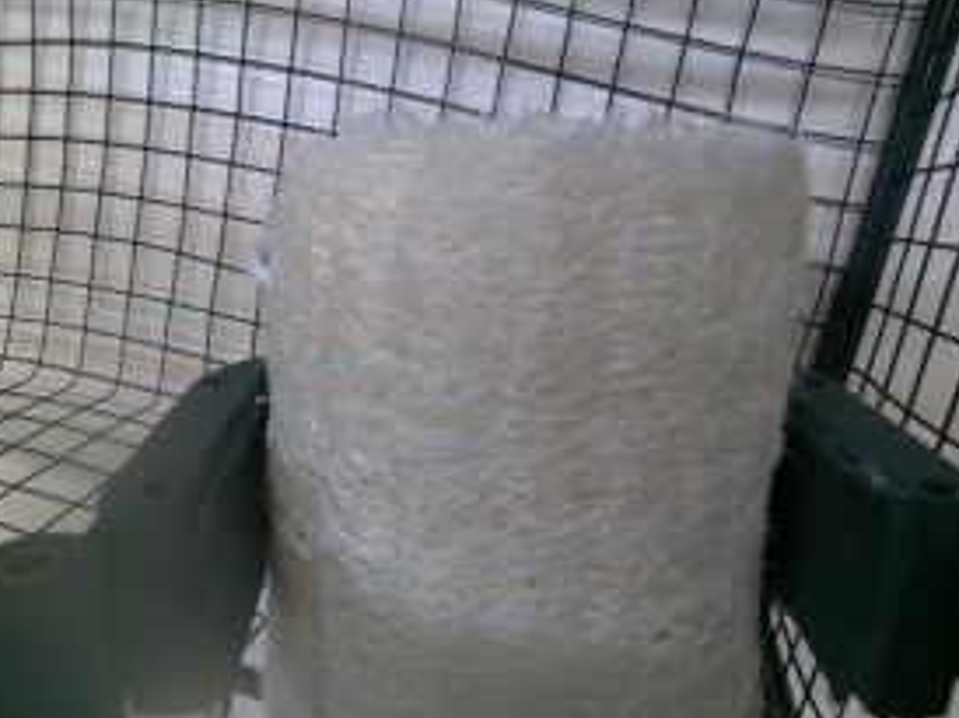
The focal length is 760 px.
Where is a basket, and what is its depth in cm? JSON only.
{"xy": [1, 117], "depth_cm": 21.0}
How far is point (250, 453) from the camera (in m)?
0.084
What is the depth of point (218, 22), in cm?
18.7
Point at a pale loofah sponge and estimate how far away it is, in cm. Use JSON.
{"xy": [533, 292], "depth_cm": 6.5}
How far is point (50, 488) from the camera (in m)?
0.231
